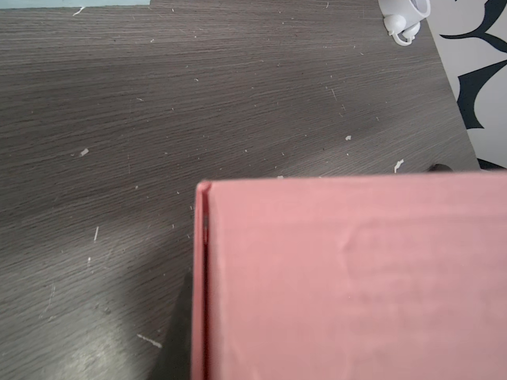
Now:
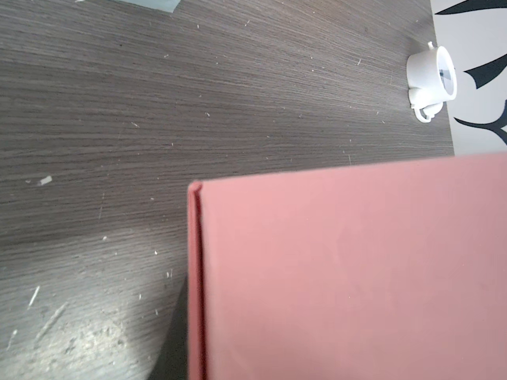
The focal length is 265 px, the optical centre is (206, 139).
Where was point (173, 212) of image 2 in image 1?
[184, 160]
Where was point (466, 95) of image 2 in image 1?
[445, 9]
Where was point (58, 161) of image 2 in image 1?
[89, 137]
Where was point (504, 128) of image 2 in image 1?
[488, 31]
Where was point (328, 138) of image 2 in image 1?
[309, 79]
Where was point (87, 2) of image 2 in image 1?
[81, 13]
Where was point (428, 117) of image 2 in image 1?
[408, 40]
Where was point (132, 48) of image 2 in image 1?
[124, 40]
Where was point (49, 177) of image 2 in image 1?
[86, 149]
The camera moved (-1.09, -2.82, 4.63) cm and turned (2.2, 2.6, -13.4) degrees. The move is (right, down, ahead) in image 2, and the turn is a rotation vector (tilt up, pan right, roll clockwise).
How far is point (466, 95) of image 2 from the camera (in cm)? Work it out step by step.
Match in image 1: (445, 9)
Lens distortion: small, but non-square pixels can throw off triangulation
Depth by eye ≈ 56.2 cm
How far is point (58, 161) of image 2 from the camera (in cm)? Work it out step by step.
Match in image 1: (89, 137)
Lens distortion: small
Corrected for the turn = (89, 137) rotated by (-2.2, -2.6, 13.4) degrees = (77, 118)
Parallax in y = 118 − 161 = -43 px
Pixels from centre = 118 − 139 = -21 px
Depth = (focal length × move down − pixels from centre × move ahead) ÷ parallax = (265 × (-2.82) − (-21) × 4.63) ÷ (-43) = (-747.3 − (-97.23)) ÷ (-43) = -650.07 ÷ (-43) = 15.1 cm
